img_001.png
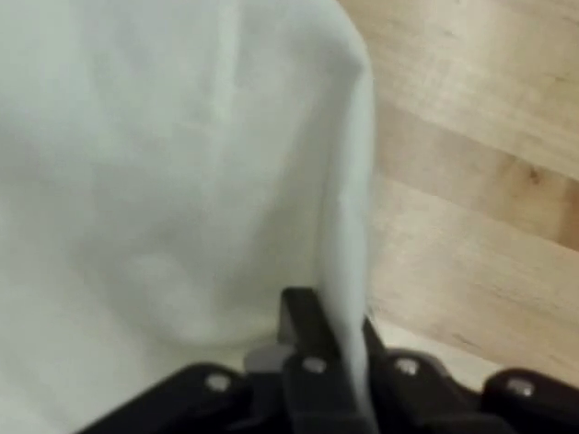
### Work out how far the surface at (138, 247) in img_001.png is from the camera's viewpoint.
8in

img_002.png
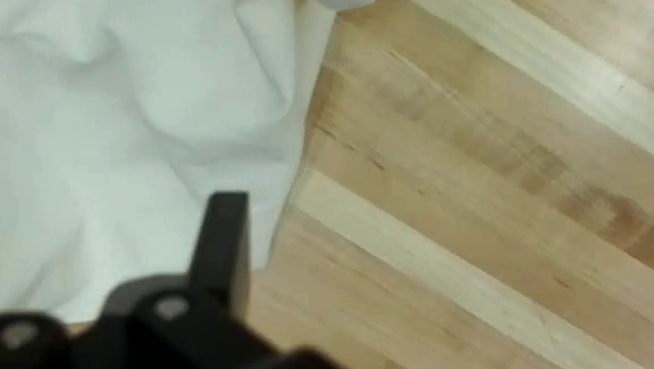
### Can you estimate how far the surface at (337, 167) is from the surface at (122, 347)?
14in

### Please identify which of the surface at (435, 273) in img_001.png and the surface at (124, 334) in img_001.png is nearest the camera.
The surface at (124, 334) in img_001.png

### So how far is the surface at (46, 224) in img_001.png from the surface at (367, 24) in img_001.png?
6in

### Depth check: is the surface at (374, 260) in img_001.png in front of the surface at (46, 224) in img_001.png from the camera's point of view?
No

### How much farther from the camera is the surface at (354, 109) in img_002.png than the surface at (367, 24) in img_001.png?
7in

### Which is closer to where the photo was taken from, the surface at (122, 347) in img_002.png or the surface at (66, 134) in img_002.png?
The surface at (122, 347) in img_002.png

